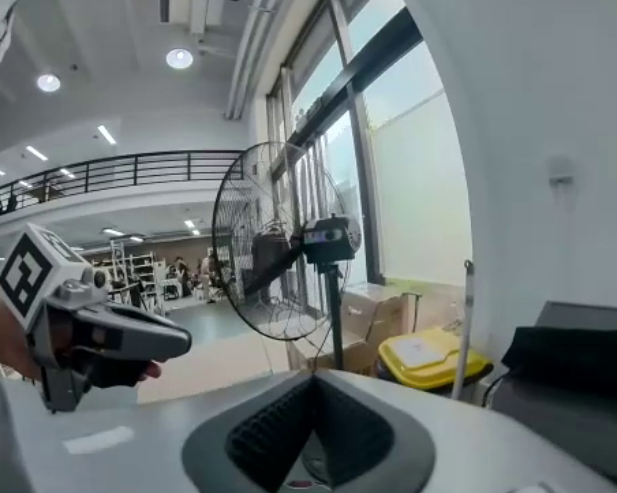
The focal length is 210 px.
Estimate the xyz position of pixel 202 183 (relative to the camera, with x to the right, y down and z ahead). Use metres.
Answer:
(-2.390, -1.465, 4.402)

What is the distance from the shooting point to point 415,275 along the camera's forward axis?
52.66 inches

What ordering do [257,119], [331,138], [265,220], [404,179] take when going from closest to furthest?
1. [265,220]
2. [404,179]
3. [331,138]
4. [257,119]

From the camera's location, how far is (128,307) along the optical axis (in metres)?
0.174

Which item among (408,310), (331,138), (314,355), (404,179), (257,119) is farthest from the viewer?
(257,119)

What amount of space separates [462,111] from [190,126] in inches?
220.62

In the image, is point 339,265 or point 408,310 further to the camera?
point 408,310

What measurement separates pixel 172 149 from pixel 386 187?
197.30 inches

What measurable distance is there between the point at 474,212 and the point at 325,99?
1956 mm

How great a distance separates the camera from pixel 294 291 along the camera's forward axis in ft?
2.369

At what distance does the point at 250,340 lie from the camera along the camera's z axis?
2.256 metres

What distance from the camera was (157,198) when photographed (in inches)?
157.81

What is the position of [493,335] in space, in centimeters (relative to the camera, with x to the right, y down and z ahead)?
(75.4, 33.9, 61.7)

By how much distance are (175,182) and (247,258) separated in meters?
4.777

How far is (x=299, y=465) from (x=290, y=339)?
0.684 metres

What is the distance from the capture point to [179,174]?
4.255 metres

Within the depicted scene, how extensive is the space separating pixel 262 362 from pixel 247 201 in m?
1.672

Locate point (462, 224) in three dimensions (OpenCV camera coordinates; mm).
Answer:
(862, -143, 1011)

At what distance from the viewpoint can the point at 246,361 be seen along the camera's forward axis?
5.812 ft

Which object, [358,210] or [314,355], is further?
[358,210]

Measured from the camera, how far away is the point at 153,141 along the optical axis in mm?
4052

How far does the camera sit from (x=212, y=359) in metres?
1.809

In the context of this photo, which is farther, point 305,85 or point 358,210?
point 305,85
